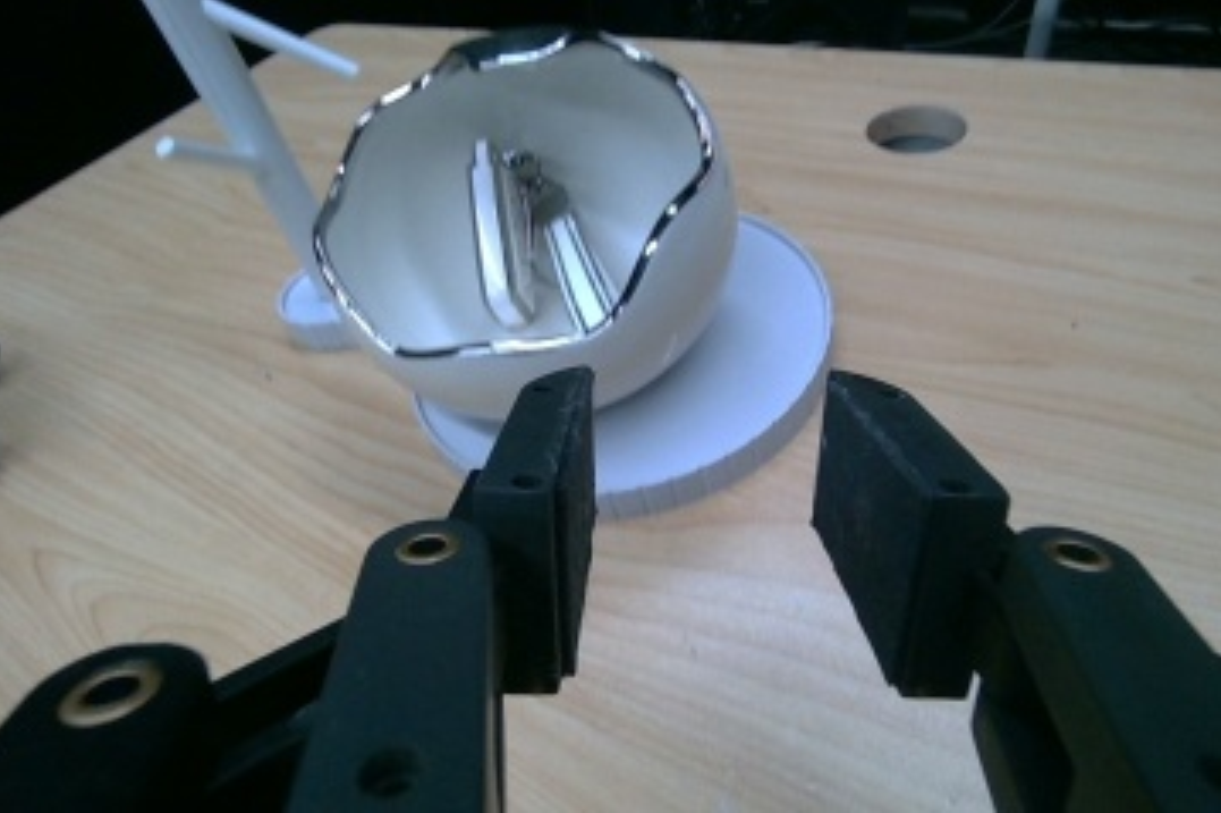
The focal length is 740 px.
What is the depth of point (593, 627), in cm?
22.3
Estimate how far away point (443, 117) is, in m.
0.262
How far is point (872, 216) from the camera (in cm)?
33.5
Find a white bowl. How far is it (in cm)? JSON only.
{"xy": [542, 73], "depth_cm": 24.6}
